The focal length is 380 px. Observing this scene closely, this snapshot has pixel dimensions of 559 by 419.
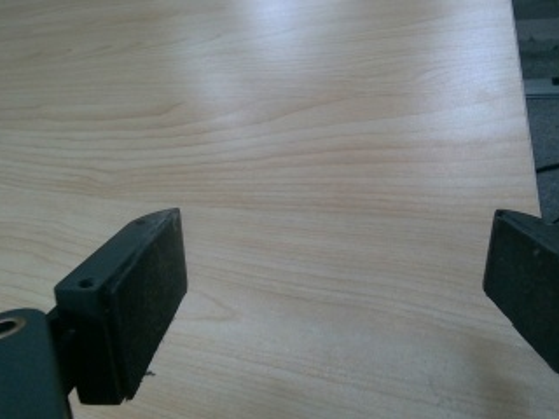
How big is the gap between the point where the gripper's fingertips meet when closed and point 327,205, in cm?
5.2

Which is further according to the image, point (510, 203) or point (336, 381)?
point (510, 203)

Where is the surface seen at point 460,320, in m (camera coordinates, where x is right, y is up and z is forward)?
(0.057, -0.035, 0.116)

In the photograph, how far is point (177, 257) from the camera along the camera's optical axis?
0.097m

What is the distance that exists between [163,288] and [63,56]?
376mm

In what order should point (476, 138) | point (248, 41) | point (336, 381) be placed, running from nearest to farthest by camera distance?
point (336, 381)
point (476, 138)
point (248, 41)

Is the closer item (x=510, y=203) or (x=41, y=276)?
(x=510, y=203)

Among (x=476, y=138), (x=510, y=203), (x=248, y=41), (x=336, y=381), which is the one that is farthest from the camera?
(x=248, y=41)

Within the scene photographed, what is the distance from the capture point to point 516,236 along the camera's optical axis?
0.080 m

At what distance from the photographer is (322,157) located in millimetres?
183

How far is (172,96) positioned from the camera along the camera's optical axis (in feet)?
0.865

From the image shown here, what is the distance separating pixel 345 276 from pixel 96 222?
0.129 m

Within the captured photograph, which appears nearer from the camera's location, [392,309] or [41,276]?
[392,309]

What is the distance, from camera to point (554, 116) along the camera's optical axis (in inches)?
43.27

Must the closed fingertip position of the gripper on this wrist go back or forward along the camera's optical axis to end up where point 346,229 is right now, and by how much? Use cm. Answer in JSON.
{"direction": "forward", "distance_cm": 4.0}

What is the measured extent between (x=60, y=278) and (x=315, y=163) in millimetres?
126

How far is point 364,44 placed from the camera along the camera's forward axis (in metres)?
0.246

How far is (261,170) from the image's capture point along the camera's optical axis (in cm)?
18.9

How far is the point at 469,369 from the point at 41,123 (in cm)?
31.2

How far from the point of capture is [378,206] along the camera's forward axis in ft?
0.507

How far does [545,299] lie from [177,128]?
21.0 cm

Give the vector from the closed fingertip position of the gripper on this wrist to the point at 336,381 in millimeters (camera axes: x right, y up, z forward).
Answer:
(1, -46, 3)

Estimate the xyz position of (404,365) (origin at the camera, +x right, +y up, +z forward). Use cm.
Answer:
(3.8, -4.7, 11.2)

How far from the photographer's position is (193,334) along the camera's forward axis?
140 mm

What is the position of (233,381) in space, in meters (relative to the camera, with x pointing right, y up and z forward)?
(-0.015, -0.056, 0.124)

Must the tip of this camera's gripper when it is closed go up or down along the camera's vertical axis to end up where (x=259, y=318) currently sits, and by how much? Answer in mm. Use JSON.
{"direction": "down", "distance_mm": 32}
